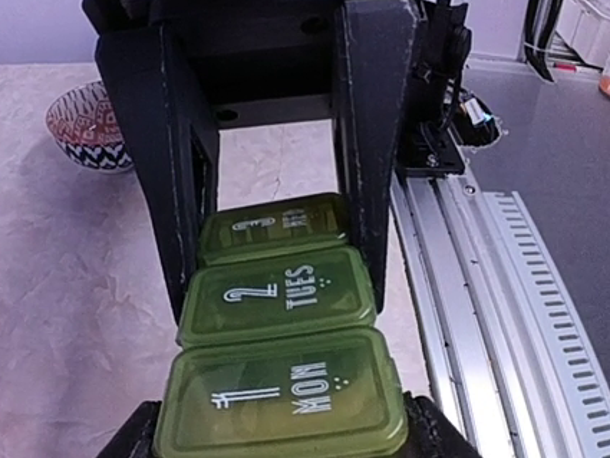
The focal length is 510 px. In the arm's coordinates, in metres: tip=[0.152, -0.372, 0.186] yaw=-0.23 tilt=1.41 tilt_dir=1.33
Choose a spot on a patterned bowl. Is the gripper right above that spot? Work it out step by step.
Patterned bowl: at (81, 121)
Where the gripper would land: (284, 422)
Error right in the image ≈ -0.188 m
Error up in the image ≈ 0.364 m
Image right, in the arm's axes = (cos(yaw), sin(yaw)) = (cos(-0.23), sin(-0.23)) = (0.974, -0.228)
Image up, in the arm's axes = (-sin(yaw), cos(yaw)) = (0.228, 0.974)
Move = error right × image right + error up × image up = -0.188 × (0.974, -0.228) + 0.364 × (0.228, 0.974) = (-0.100, 0.397) m
Target = tip + move = (0.152, -0.372) + (-0.100, 0.397) = (0.052, 0.025) m
Distance to move = √((-0.100)² + 0.397²) = 0.409 m
Lined up (within 0.02 m)? 0.409 ≥ 0.02, so no
